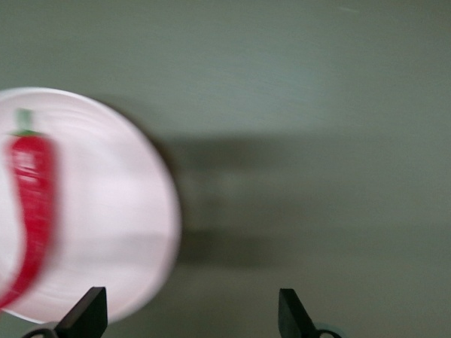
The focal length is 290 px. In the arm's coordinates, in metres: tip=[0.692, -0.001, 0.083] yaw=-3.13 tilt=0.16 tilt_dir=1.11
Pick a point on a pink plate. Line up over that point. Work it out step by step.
Pink plate: pixel (131, 226)
Going straight down, the gripper lands at: (207, 234)
Offset right in the picture ≈ -0.062 m
Offset up in the picture ≈ 0.010 m
Picture right, in the arm's axes = (cos(yaw), sin(yaw)) = (cos(-3.13), sin(-3.13)) = (-1.000, -0.012)
Picture up, in the arm's axes = (-sin(yaw), cos(yaw)) = (0.012, -1.000)
Move = offset right × picture right + offset up × picture up = -0.062 × (-1.000, -0.012) + 0.010 × (0.012, -1.000) = (0.062, -0.009) m
Target = tip + move = (0.692, -0.001) + (0.062, -0.009) = (0.754, -0.010) m
Length of the move = √(0.062² + (-0.009)²) = 0.063 m
Lined up to begin with (within 0.02 m)? 0.063 ≥ 0.02, so no
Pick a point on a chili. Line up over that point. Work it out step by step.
Chili: pixel (30, 204)
Going straight down, the gripper lands at: (207, 234)
Offset right in the picture ≈ -0.137 m
Offset up in the picture ≈ 0.034 m
Picture right, in the arm's axes = (cos(yaw), sin(yaw)) = (cos(-3.13), sin(-3.13)) = (-1.000, -0.012)
Picture up, in the arm's axes = (-sin(yaw), cos(yaw)) = (0.012, -1.000)
Move = offset right × picture right + offset up × picture up = -0.137 × (-1.000, -0.012) + 0.034 × (0.012, -1.000) = (0.137, -0.032) m
Target = tip + move = (0.692, -0.001) + (0.137, -0.032) = (0.829, -0.033) m
Length of the move = √(0.137² + (-0.032)²) = 0.141 m
Lined up to begin with (within 0.02 m)? 0.141 ≥ 0.02, so no
